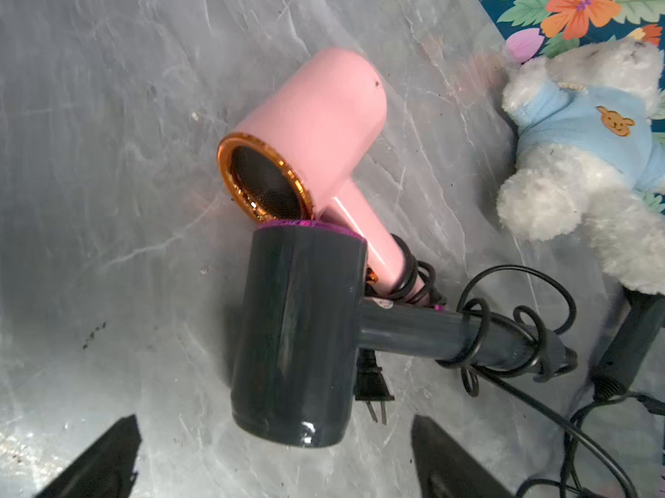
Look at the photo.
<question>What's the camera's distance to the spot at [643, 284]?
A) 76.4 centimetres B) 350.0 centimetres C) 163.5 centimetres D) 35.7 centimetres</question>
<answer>D)</answer>
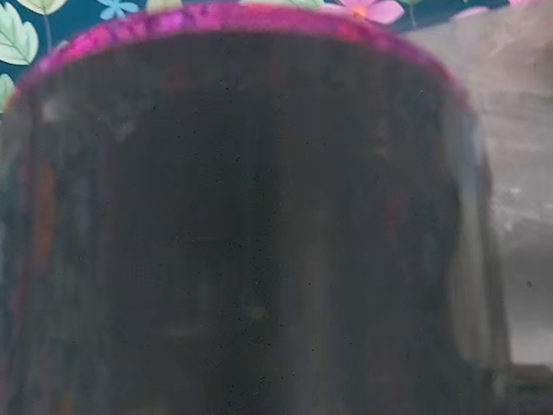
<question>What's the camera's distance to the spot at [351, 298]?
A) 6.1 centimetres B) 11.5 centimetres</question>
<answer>A)</answer>
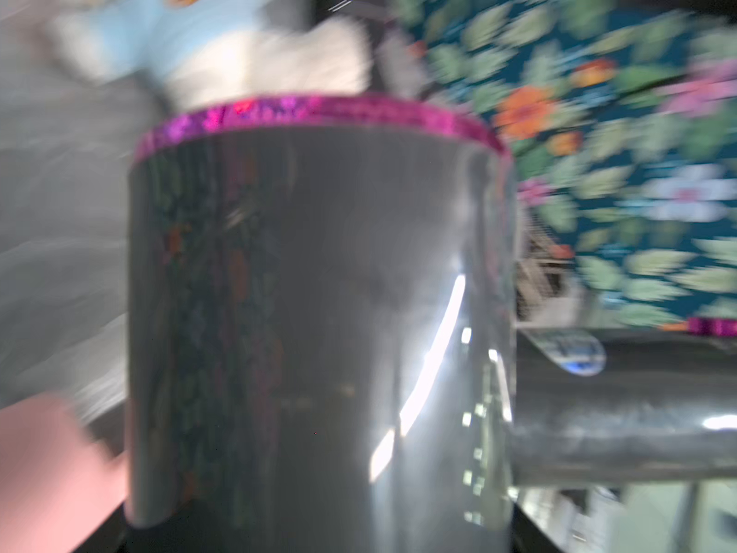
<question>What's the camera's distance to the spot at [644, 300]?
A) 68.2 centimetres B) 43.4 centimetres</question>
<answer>A)</answer>
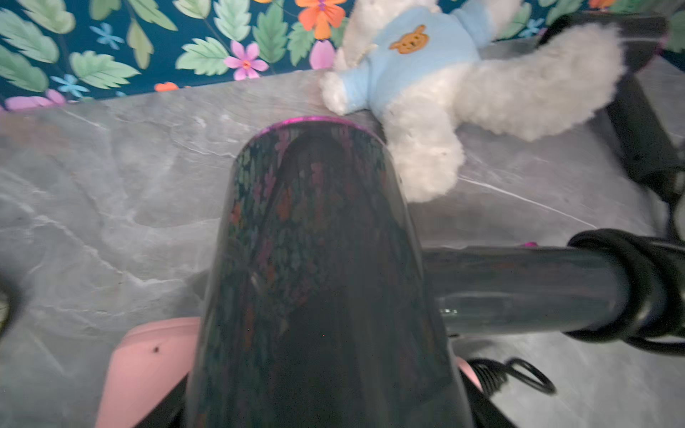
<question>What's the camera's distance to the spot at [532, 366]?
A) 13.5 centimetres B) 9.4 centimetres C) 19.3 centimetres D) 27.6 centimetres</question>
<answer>C)</answer>
